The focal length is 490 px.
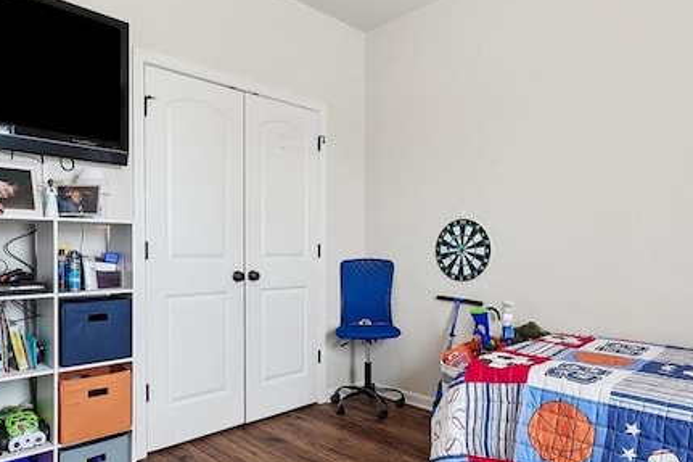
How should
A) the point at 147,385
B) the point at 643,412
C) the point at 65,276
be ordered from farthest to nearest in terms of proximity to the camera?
the point at 147,385
the point at 65,276
the point at 643,412

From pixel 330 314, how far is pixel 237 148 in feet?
4.70

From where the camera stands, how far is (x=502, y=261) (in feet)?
10.4

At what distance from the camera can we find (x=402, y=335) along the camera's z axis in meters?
3.70

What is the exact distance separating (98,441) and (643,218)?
9.53 ft

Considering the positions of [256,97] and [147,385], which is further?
[256,97]

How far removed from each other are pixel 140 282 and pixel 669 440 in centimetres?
249

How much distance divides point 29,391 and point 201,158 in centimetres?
154

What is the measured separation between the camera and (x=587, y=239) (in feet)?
9.20

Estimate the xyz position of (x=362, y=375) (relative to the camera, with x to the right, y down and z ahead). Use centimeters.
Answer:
(13, 119, 390)

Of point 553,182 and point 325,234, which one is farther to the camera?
point 325,234

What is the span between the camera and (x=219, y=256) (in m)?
3.04

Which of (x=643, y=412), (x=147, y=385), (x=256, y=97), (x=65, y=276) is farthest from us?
(x=256, y=97)

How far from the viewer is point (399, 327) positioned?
372cm

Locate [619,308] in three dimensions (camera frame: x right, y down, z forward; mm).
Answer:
(1492, 427, 2667)

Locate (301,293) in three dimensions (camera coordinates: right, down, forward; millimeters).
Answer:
(-334, 466, 3537)

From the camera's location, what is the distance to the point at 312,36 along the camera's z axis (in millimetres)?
3692

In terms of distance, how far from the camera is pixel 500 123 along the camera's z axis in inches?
127

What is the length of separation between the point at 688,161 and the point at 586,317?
3.14ft

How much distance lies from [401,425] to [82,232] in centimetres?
225

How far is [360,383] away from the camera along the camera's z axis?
3.89 m

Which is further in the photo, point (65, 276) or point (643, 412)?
point (65, 276)

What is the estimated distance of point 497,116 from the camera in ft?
10.6
